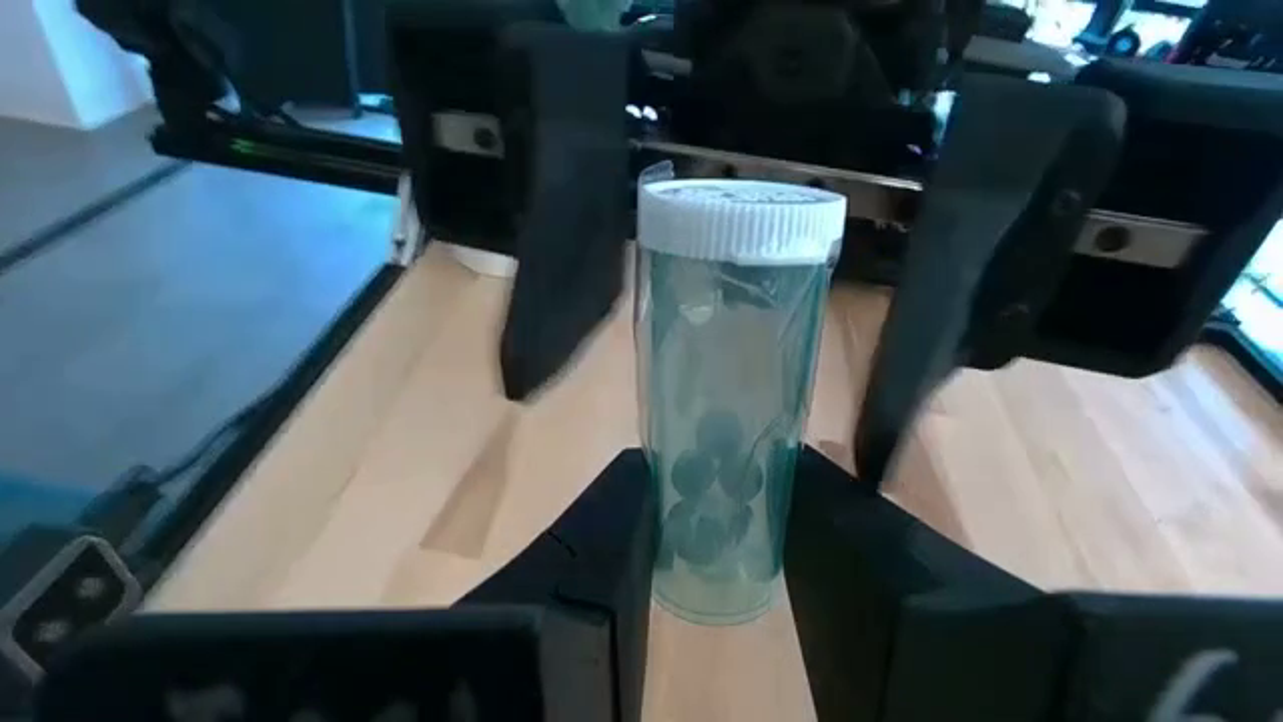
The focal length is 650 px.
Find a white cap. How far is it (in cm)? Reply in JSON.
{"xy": [742, 221], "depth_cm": 8.1}
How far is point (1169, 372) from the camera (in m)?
0.547
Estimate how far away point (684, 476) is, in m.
0.097
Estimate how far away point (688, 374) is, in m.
0.092
